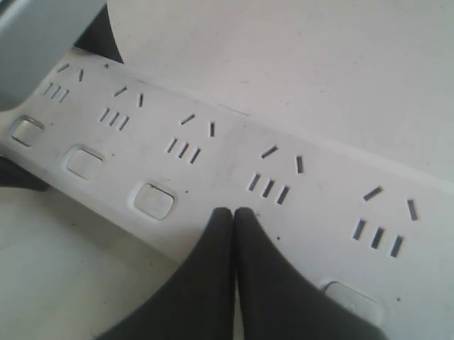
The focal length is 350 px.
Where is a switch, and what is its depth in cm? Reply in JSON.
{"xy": [152, 201], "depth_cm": 13.0}
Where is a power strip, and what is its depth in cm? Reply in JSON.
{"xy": [150, 156], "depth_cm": 13.8}
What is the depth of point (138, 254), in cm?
15.4
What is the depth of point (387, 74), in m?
0.179
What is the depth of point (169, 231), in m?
0.124
